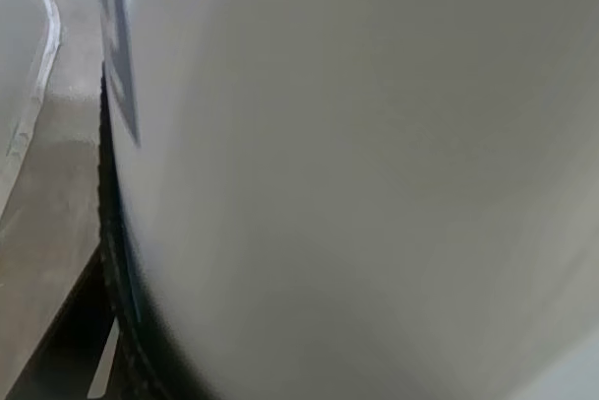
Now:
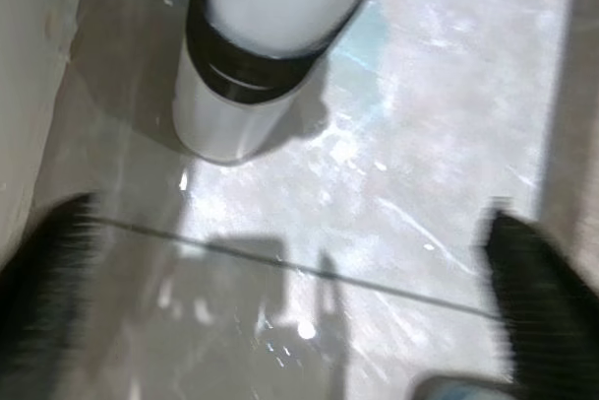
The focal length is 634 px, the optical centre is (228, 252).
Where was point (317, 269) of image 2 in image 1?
out of view
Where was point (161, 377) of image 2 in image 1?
out of view
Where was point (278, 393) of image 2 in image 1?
out of view
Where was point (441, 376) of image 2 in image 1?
out of view
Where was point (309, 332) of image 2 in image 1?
out of view
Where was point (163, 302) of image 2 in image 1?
out of view
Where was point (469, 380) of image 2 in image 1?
out of view
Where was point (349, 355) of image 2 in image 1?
out of view
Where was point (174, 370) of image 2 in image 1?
out of view
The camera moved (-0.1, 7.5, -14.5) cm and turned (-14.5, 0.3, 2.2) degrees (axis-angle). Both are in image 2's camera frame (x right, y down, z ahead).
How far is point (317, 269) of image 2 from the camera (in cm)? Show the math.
Match in image 1: out of view, so can't triangulate
Depth ≈ 39.3 cm
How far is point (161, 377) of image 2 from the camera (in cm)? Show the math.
Match in image 1: out of view, so can't triangulate
Depth ≈ 37.8 cm
